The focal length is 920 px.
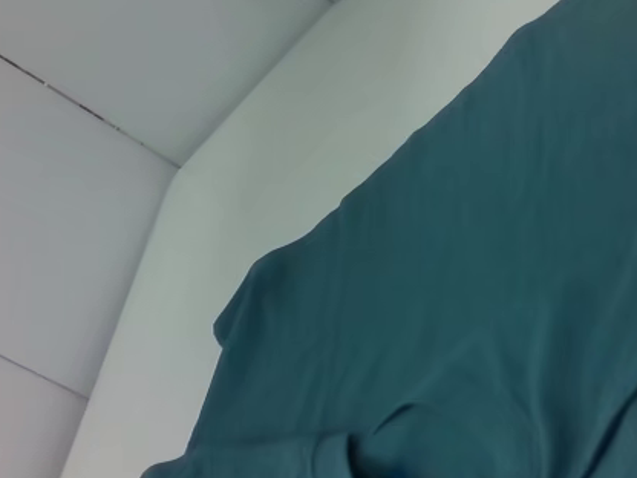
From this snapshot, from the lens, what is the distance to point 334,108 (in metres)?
0.892

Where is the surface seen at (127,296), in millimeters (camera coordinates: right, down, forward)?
(-246, 74, 1199)

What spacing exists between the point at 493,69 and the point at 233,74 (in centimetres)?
61.4

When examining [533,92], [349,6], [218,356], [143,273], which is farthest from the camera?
[143,273]

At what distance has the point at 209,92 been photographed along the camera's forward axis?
1.228 m

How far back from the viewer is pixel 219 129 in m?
1.265

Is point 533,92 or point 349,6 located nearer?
point 533,92

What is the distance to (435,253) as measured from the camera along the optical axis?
0.573 meters

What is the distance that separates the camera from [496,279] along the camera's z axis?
50.2 centimetres

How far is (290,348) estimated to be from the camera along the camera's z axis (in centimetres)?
68.1

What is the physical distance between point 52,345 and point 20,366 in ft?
0.159

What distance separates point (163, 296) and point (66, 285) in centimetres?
16.6

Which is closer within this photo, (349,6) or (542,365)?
(542,365)

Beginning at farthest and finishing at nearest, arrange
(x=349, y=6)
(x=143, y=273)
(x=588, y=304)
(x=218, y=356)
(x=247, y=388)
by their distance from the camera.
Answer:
(x=143, y=273)
(x=349, y=6)
(x=218, y=356)
(x=247, y=388)
(x=588, y=304)

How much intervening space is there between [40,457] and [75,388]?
0.305 ft

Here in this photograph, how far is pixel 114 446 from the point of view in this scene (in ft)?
3.025

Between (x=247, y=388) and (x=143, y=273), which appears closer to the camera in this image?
(x=247, y=388)

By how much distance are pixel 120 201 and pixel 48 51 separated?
0.219m

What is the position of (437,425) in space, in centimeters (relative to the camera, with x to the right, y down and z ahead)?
(6.0, 9.5, 47.8)

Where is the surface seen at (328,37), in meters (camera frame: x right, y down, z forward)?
(0.011, -0.228, 1.042)

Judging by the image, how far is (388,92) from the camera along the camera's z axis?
2.595 ft

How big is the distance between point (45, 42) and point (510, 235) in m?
0.874

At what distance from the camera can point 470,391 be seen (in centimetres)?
46.8
